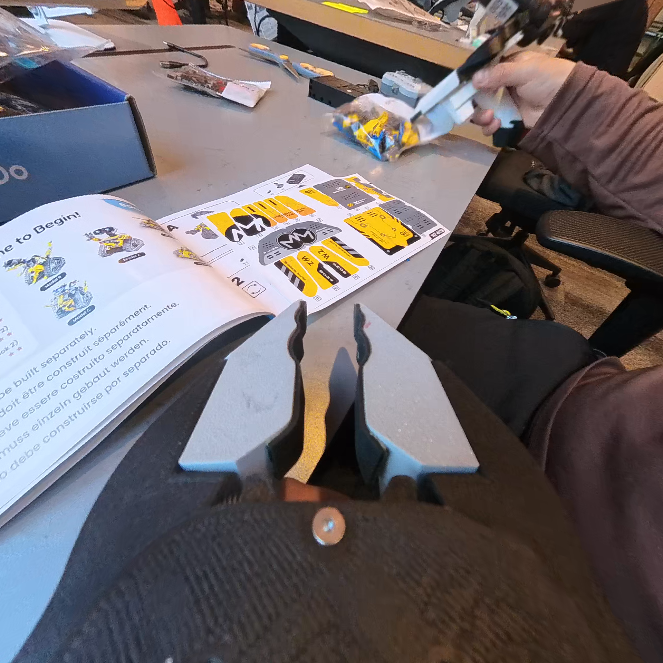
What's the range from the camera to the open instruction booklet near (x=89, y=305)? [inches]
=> about 5.0 in
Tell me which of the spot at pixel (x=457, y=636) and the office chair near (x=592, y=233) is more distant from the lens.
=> the office chair near (x=592, y=233)
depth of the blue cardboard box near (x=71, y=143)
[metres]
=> about 0.191 m
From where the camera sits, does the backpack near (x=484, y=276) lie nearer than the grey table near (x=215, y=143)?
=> no
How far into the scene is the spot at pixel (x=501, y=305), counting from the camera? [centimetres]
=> about 75.0 cm
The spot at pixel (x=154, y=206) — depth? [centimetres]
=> about 22.5 cm
